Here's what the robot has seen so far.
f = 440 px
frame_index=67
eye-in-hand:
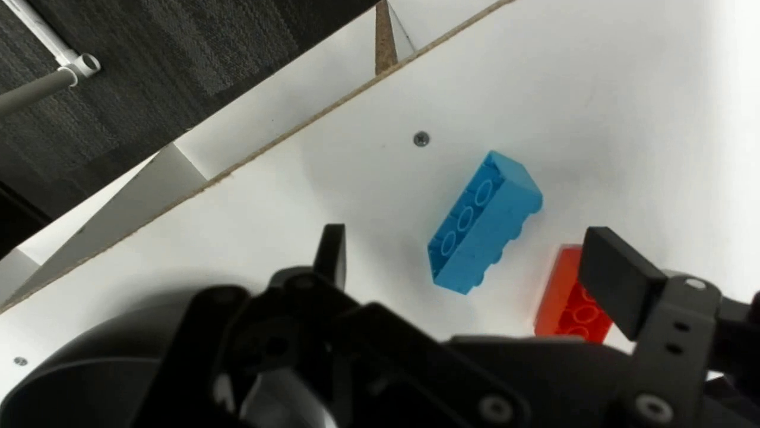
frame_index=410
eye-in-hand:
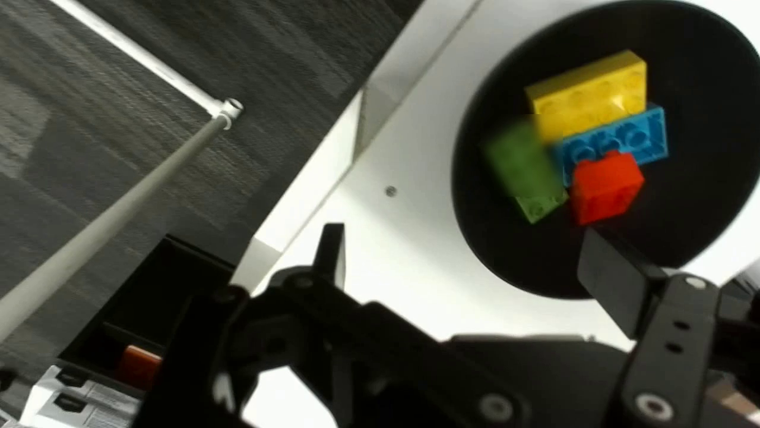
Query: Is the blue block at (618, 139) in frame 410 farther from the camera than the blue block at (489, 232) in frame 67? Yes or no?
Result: yes
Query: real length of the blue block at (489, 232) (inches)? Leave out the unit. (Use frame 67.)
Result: 2.7
